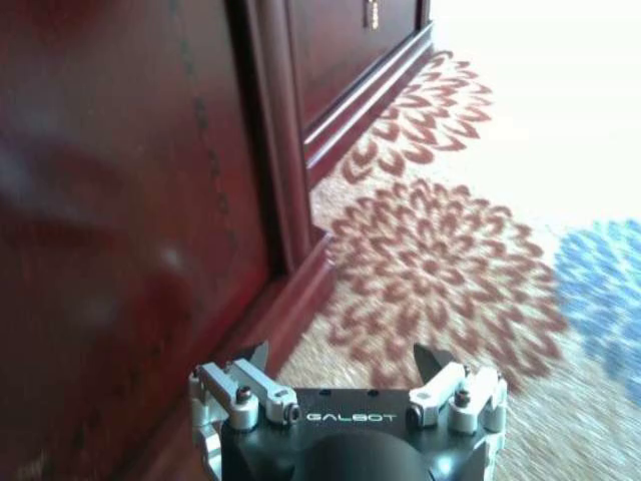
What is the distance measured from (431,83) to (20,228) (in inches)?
29.76

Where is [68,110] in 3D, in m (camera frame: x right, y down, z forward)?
(-0.131, -0.052, 0.165)

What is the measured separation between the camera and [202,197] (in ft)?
0.806

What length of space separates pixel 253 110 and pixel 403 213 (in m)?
0.289

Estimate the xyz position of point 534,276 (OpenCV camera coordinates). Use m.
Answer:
(0.256, 0.029, 0.395)

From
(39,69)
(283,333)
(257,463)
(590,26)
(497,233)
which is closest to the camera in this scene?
(257,463)

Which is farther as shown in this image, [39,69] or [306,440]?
[39,69]

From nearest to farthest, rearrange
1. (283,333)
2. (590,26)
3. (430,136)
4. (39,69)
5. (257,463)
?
(257,463) < (39,69) < (283,333) < (430,136) < (590,26)

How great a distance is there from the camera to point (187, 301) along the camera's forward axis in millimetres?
257

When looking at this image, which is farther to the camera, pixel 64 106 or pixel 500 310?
pixel 500 310

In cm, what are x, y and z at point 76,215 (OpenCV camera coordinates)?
(-13.8, -1.2, 18.0)

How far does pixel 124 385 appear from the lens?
228 millimetres

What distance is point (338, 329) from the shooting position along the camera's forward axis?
381 millimetres

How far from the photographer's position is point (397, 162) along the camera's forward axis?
0.569 meters

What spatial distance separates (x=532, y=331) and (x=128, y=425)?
390 mm

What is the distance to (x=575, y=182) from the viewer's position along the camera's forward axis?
0.490 metres

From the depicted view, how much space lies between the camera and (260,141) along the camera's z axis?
0.276 meters

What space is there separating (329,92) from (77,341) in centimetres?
45.4

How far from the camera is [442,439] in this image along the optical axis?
0.415 feet

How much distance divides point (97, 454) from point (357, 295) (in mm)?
277

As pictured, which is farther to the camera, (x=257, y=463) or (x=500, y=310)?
(x=500, y=310)

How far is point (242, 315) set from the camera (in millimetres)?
314

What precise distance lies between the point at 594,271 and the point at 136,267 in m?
0.483
